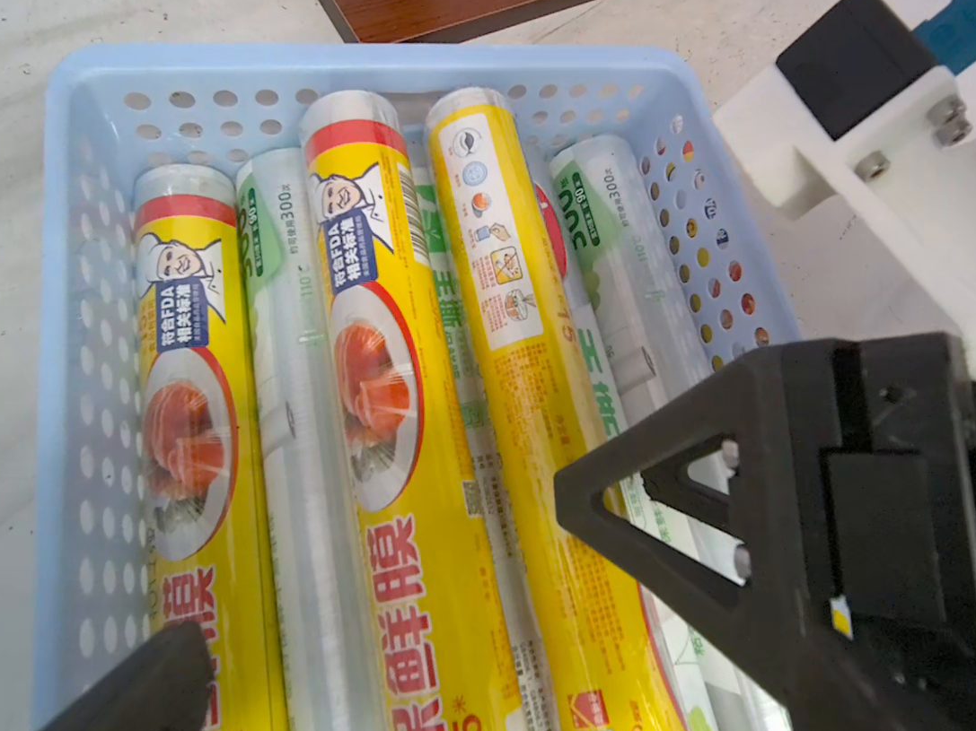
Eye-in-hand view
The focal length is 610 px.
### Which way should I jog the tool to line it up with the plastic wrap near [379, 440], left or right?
left

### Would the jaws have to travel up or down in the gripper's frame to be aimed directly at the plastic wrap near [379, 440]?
down

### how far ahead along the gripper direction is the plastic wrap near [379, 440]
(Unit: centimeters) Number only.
8.9

